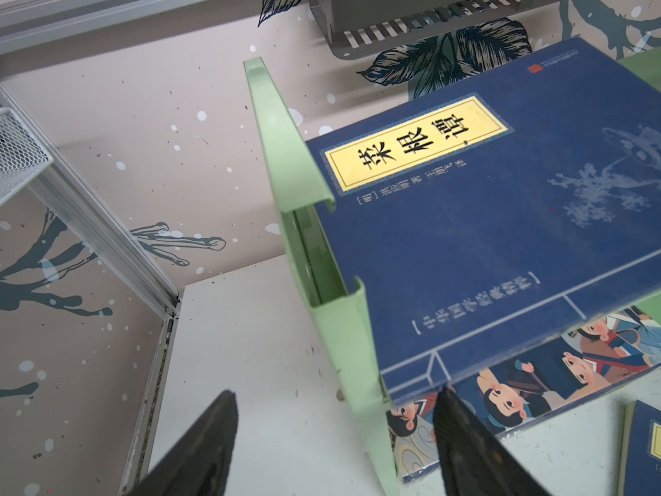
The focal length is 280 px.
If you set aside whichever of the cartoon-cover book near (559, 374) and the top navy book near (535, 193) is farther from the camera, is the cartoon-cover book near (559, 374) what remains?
No
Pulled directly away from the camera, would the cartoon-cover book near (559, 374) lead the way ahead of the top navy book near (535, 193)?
Yes
